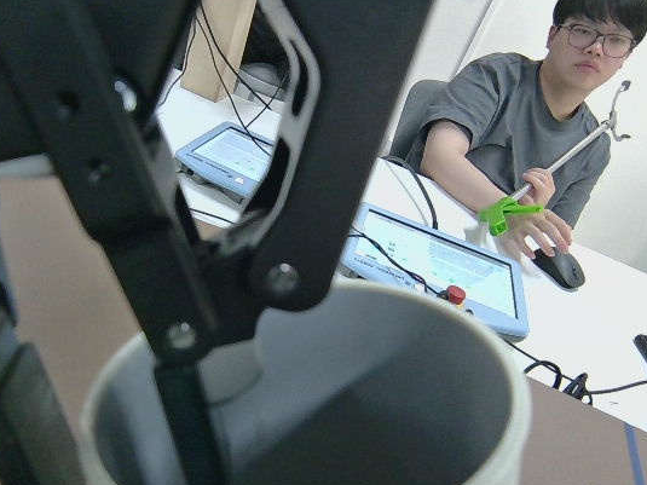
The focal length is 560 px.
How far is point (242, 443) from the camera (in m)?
0.147
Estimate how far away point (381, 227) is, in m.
0.941
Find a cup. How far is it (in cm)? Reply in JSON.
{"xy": [373, 445], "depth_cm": 14.8}
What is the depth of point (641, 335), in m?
0.949
